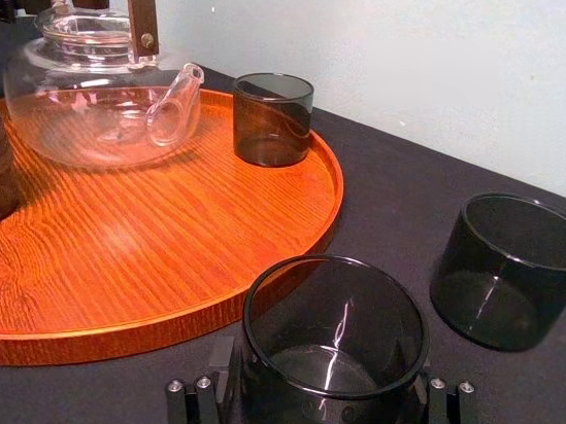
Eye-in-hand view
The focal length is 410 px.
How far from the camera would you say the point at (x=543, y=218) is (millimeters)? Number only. 223
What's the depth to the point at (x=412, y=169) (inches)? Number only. 14.7
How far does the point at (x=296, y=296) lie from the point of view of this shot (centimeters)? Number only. 18.1
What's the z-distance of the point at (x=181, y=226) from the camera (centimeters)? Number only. 27.0
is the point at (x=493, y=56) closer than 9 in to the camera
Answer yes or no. no
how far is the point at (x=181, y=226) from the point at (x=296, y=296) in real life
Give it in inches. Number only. 4.7
